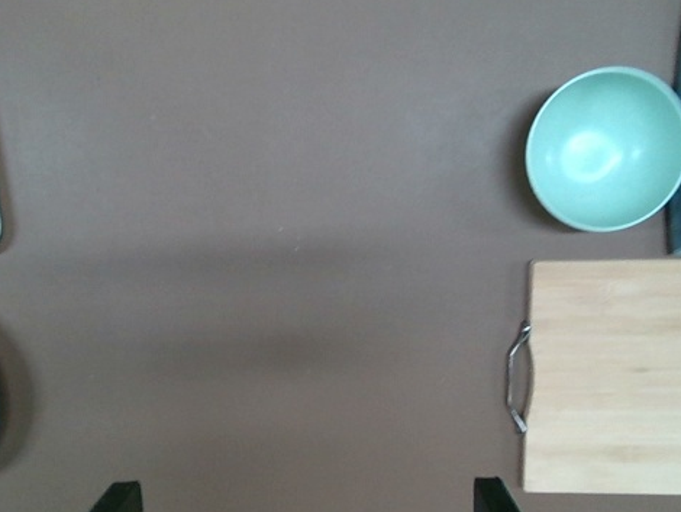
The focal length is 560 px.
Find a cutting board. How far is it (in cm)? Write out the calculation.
Pixel: (657, 389)
Edge pixels: (662, 494), (667, 259)
Span in the image = √((667 − 662)² + (494 − 259)²) = 235 px
Real span ≈ 23.8 cm
Distance from the camera = focal length × real span / span in the image = 560 × 23.8 / 235 = 56.7 cm
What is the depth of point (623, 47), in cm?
49.9
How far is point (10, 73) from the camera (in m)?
0.542
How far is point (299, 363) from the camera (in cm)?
57.4
